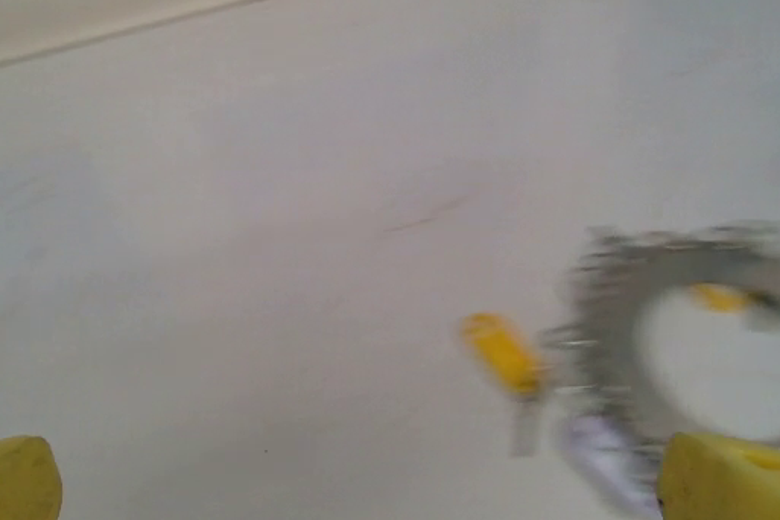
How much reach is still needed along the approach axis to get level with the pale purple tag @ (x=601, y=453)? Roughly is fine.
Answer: The fingertips would come level with the pale purple tag @ (x=601, y=453) after a forward move of 13 centimetres.
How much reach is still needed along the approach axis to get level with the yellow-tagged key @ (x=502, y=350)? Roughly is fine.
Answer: The fingertips would come level with the yellow-tagged key @ (x=502, y=350) after a forward move of 18 centimetres.
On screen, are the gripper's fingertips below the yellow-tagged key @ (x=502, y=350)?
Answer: Yes.
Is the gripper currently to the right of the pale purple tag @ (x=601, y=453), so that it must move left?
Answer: No.
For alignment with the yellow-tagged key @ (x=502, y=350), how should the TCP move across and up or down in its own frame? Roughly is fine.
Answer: To center the yellow-tagged key @ (x=502, y=350) on the tool axis, the gripper moves 8 centimetres to the right and 11 centimetres down.
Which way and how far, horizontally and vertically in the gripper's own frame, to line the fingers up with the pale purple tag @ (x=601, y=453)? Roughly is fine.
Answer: To center the pale purple tag @ (x=601, y=453) on the tool axis, the gripper moves 11 centimetres to the right and 13 centimetres down.
